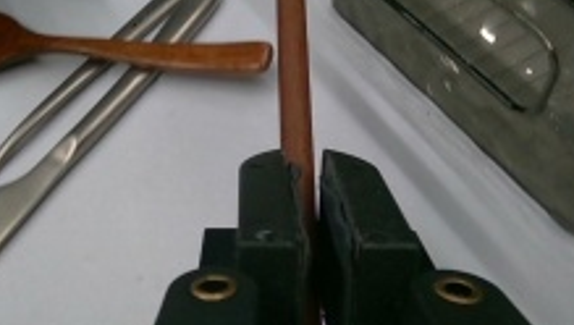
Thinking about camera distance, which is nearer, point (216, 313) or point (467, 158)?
point (216, 313)

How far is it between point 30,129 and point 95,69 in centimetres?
3.9

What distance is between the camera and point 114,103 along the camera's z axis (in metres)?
0.23

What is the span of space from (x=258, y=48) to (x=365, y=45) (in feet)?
0.17

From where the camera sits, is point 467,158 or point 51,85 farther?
point 51,85

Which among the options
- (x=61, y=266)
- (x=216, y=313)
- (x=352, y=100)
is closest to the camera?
(x=216, y=313)

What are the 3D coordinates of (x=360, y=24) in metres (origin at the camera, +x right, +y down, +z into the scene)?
(0.031, -0.059, 0.247)

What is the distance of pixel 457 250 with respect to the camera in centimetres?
19.4

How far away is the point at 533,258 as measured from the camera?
0.626 feet

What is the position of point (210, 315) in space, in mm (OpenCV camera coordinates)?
(-9, 17, 63)

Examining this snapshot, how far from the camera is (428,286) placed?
2.78 inches

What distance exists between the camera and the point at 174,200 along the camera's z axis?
21.2 centimetres

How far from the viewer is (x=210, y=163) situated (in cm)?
22.0

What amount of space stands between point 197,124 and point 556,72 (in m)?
0.13

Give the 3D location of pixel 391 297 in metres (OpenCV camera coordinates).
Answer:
(0.013, 0.017, 0.074)

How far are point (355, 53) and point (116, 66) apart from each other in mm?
106

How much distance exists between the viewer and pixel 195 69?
0.764 feet

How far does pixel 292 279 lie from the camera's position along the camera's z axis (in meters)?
0.07

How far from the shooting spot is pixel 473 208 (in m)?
0.20

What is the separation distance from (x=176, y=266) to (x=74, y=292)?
3.6cm

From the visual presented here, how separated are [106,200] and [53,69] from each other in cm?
7.9

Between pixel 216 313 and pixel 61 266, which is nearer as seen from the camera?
pixel 216 313

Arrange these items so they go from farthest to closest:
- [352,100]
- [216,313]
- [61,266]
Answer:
[352,100]
[61,266]
[216,313]
